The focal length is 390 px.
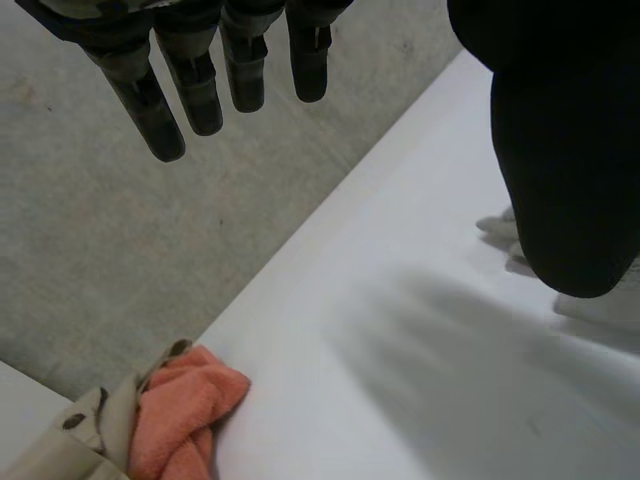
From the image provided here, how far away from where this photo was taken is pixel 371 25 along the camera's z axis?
0.629 m

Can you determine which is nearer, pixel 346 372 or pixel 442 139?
pixel 346 372

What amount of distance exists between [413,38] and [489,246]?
0.526 meters

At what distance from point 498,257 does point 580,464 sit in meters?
0.126

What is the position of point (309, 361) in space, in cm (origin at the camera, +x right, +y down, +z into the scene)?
(-1.0, 9.8, 32.5)

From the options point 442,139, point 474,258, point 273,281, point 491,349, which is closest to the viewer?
point 491,349

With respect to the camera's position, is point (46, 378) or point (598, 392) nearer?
point (598, 392)

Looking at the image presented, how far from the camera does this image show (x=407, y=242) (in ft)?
1.123

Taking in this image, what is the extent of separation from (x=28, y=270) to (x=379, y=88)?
60.4cm

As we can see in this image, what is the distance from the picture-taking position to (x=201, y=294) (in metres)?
0.633

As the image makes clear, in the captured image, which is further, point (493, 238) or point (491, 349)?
point (493, 238)

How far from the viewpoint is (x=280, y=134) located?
622 millimetres

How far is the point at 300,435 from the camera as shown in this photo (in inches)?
10.45

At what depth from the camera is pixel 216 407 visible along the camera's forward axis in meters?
0.334

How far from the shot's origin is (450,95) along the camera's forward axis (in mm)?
541

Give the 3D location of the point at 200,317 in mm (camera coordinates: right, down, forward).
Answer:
(-197, 121, 639)

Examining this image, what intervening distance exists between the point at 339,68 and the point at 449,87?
17.6cm

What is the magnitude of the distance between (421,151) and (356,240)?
14.0cm

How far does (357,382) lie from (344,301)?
98mm

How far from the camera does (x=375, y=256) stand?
14.55 inches

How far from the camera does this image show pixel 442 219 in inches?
12.79

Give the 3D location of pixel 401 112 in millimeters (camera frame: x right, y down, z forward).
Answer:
(137, -224, 669)

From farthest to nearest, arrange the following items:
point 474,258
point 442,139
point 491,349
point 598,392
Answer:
1. point 442,139
2. point 474,258
3. point 491,349
4. point 598,392
